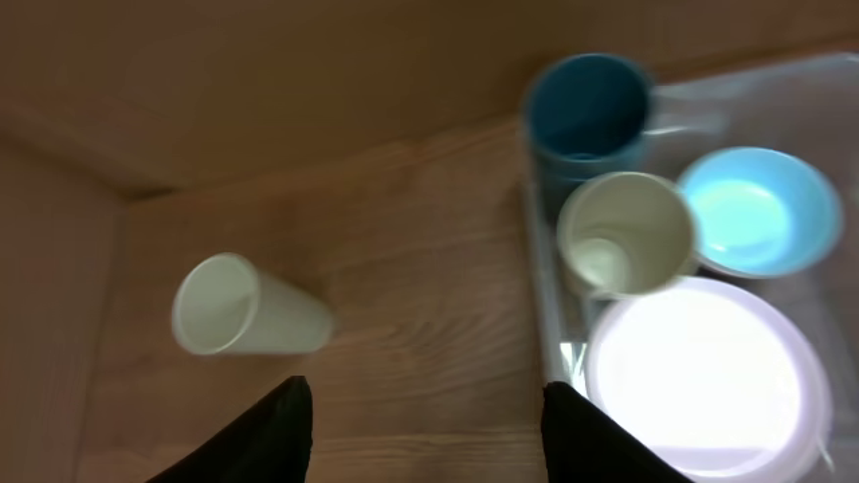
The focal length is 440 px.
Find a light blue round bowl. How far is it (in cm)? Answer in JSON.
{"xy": [765, 205], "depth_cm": 41.1}
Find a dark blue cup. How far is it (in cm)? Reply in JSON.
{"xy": [588, 105], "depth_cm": 35.2}
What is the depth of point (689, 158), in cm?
44.2
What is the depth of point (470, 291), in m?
0.508
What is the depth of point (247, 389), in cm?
54.9
